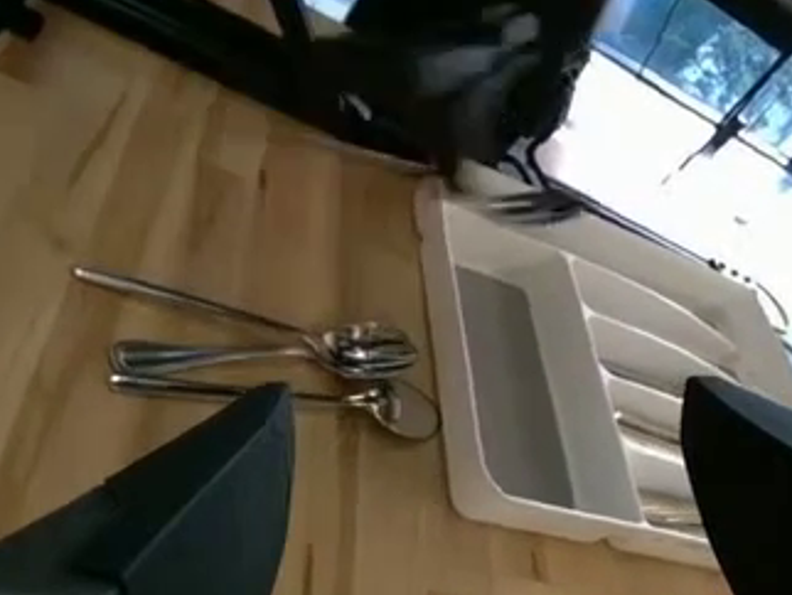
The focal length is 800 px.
Looking at the gripper, is the loose silverware at (x=281, y=357) off to its left or its right?
A. right
B. left
B. left
Along the approach vector, what's the offset from the TCP to the loose silverware at (x=281, y=357)?
A. 33 cm
B. 71 cm
C. 15 cm
A. 33 cm
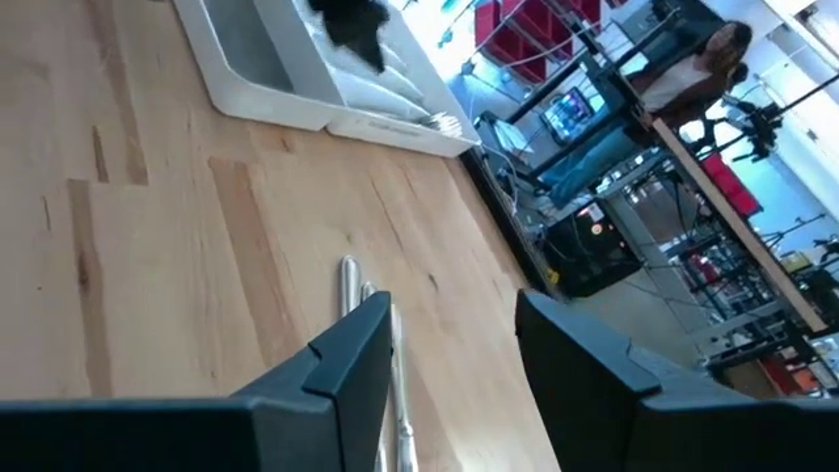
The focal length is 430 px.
Looking at the gripper, is the knives at (x=349, y=283) off to its left or its right?
A. left
B. right
A. left
Along the approach vector, what's the offset from the TCP to the knives at (x=349, y=283)?
A. 34 cm
B. 22 cm
B. 22 cm
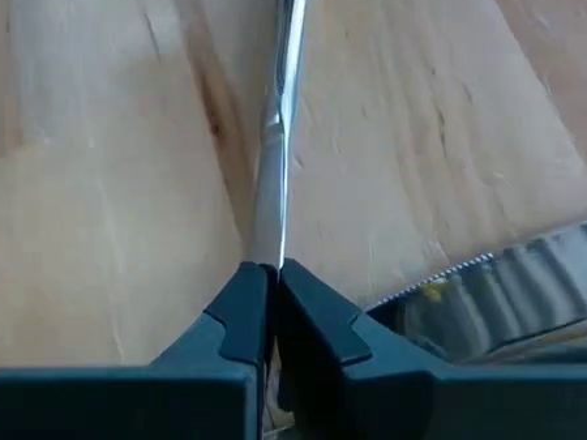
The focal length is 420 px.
Looking at the gripper, is the serrated blade off to its left or its right?
A. right
B. left
A. right
